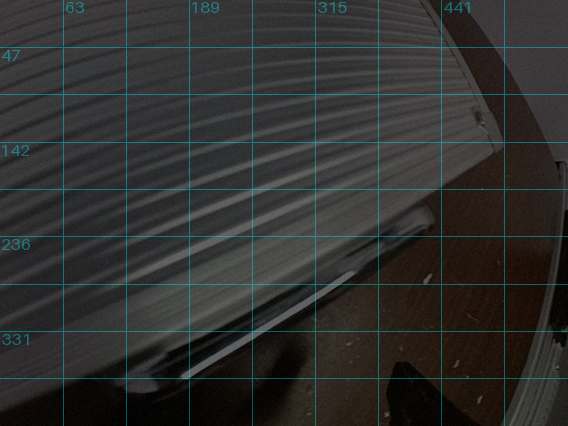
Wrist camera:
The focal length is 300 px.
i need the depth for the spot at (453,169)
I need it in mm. 78 mm
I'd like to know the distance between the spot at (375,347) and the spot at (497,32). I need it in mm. 439 mm
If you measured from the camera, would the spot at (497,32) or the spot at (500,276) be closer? the spot at (500,276)
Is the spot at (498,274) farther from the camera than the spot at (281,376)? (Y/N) Y
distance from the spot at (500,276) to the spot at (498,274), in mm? 4 mm
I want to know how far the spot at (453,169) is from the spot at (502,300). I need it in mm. 183 mm
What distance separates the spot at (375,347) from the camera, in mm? 130 mm
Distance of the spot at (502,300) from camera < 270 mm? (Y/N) Y
